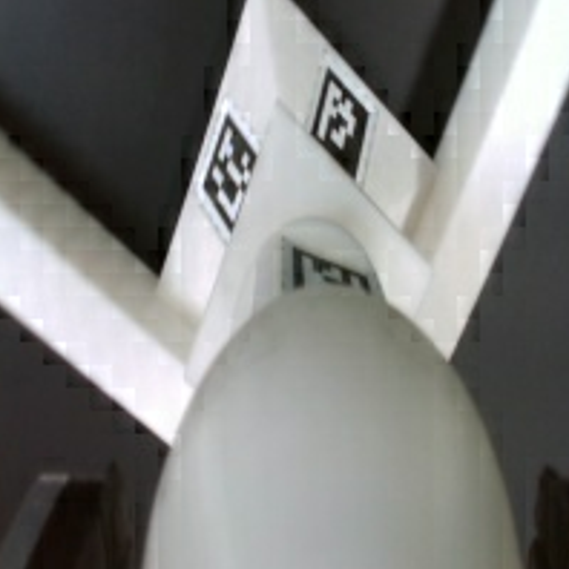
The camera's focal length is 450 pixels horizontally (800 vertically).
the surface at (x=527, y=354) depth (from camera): 0.21 m
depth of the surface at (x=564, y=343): 0.21 m
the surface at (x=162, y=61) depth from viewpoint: 0.18 m
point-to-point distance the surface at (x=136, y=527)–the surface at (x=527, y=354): 0.19 m
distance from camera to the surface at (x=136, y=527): 0.22 m
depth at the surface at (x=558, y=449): 0.23 m
